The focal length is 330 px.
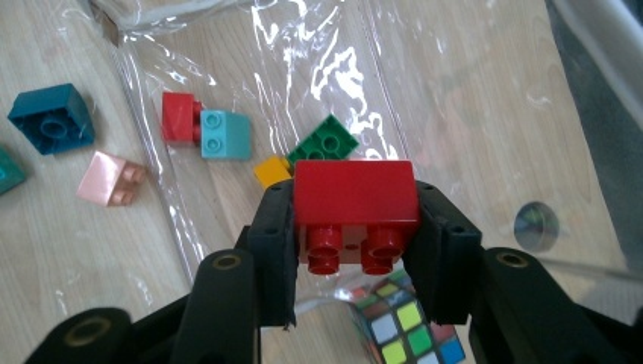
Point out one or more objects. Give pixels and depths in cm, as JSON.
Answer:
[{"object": "light-blue brick", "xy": [225, 134], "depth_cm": 21.8}, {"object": "red brick", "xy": [354, 203], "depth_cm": 8.8}, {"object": "orange brick", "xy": [270, 172], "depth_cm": 22.5}, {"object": "green brick", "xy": [325, 141], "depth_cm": 24.5}]

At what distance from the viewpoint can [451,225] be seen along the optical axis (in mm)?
75

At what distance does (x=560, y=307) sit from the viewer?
5.5 cm

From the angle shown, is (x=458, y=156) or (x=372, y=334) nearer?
(x=372, y=334)

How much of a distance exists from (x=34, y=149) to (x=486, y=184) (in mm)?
352

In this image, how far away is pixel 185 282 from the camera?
24.0cm

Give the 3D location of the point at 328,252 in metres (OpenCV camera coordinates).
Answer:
(0.002, 0.018, 0.087)

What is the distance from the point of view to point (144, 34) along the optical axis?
23.9 centimetres

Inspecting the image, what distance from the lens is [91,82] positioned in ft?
0.759

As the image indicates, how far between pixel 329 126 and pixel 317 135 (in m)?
0.012

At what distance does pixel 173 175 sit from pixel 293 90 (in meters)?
0.111

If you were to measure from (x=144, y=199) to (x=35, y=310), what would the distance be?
0.099m

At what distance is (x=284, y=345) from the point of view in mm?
253

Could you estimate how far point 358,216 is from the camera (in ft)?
0.281

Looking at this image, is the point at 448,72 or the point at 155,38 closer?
the point at 155,38

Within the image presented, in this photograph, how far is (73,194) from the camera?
0.743ft

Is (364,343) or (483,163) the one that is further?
(483,163)

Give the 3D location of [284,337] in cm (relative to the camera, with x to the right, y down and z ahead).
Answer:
(-2.8, 11.9, 25.3)
